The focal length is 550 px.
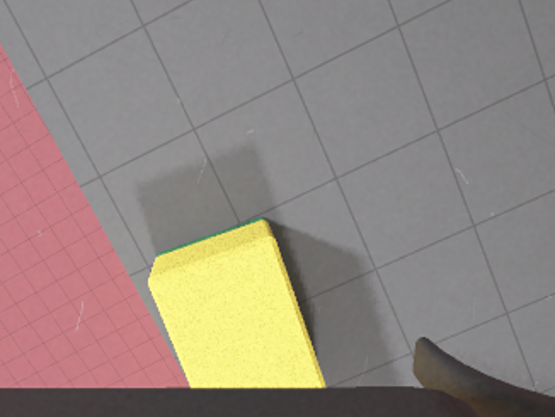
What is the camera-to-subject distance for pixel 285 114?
0.261m

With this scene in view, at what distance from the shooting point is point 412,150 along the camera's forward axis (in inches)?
10.71

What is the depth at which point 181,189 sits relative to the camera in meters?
0.262

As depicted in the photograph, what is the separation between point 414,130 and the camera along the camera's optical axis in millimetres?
270

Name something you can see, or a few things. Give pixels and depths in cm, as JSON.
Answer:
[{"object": "sponge", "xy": [234, 312], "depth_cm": 23.5}]

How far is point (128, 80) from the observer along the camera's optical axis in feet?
0.819

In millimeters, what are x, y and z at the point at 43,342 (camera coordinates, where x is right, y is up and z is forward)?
(-122, -70, 270)

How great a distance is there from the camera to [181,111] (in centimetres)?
25.5

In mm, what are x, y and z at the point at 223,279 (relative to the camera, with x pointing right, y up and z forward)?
(-24, -30, 232)

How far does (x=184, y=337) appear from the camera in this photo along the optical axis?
23.5 cm

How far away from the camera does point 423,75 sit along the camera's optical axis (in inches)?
10.46
